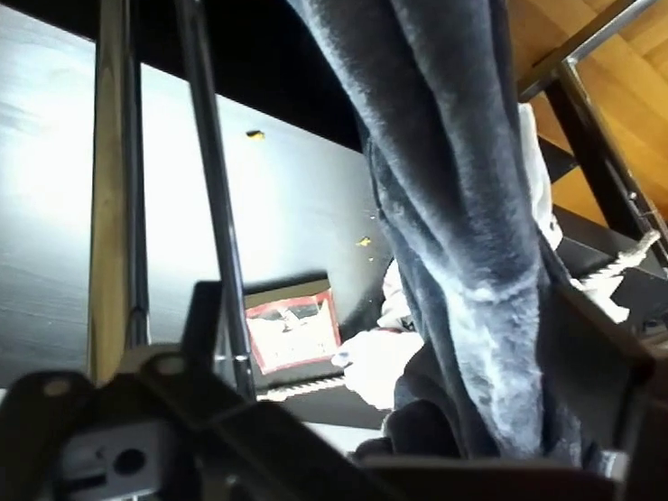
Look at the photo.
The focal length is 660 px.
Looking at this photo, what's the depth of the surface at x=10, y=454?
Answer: roughly 8.8 cm
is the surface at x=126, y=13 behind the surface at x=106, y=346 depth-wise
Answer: yes
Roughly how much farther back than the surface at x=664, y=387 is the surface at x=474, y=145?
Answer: roughly 9.4 cm
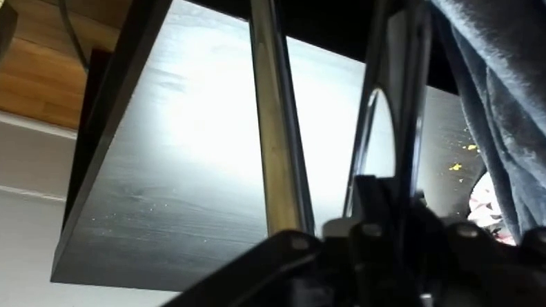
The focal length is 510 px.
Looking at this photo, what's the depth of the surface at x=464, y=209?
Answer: roughly 69.2 cm
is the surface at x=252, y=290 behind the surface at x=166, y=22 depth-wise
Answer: no
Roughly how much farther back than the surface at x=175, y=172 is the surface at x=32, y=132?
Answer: roughly 51.8 cm
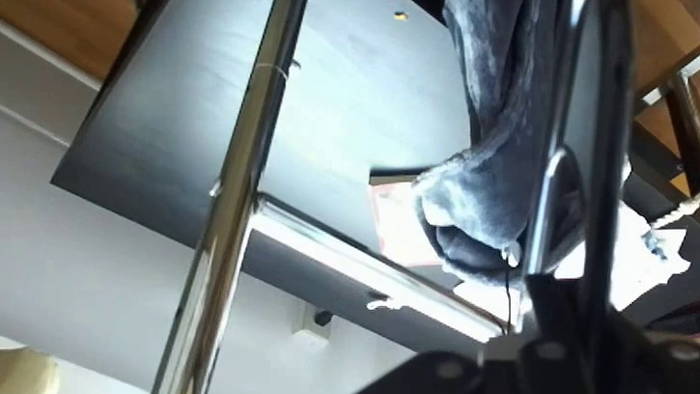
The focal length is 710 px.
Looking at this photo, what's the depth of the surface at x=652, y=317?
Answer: roughly 109.8 cm
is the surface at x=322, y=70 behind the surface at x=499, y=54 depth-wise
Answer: yes
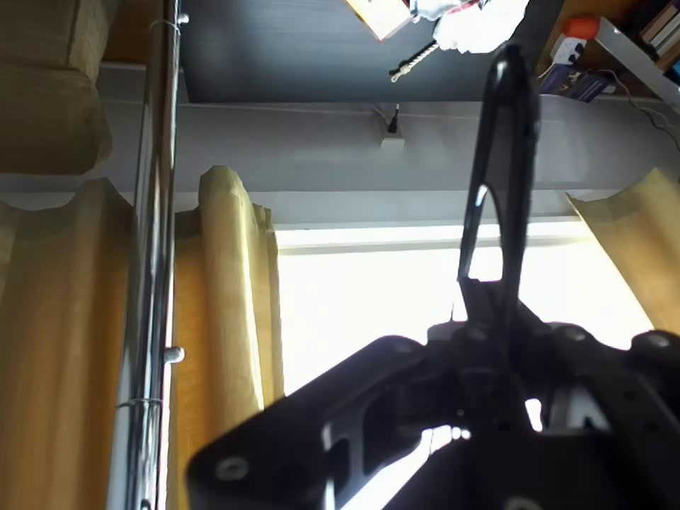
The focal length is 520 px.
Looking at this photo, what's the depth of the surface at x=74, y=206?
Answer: roughly 106.7 cm
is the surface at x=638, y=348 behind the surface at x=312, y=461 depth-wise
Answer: yes
